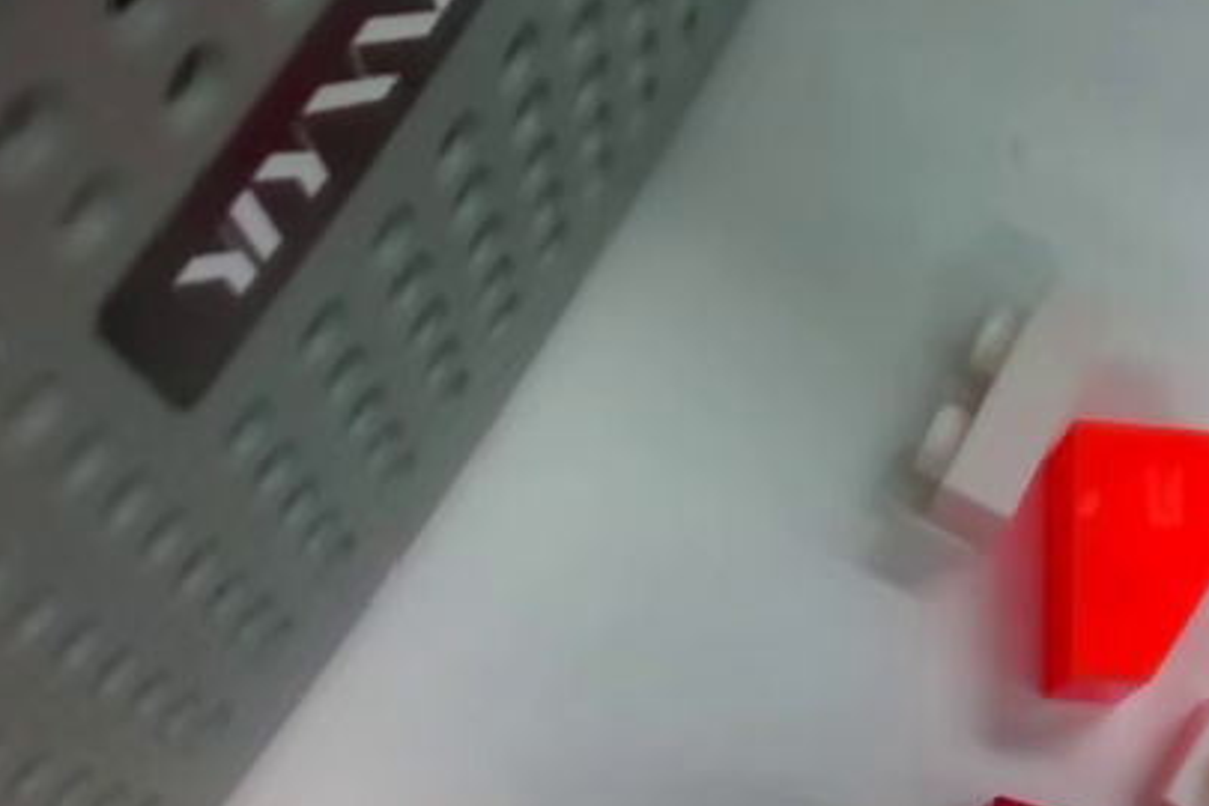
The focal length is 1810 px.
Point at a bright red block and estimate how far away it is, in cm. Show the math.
Pixel: (1147, 505)
Edges: (1146, 680), (1150, 429)
Apparent span = sqrt((1150 - 1146)^2 + (680 - 429)^2) = 251 px
True span: about 3.0 cm
Distance = focal length * true span / apparent span = 1810 * 3.0 / 251 = 21.6 cm
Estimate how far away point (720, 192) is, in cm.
24.0
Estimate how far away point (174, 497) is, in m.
0.14
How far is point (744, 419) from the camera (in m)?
0.23
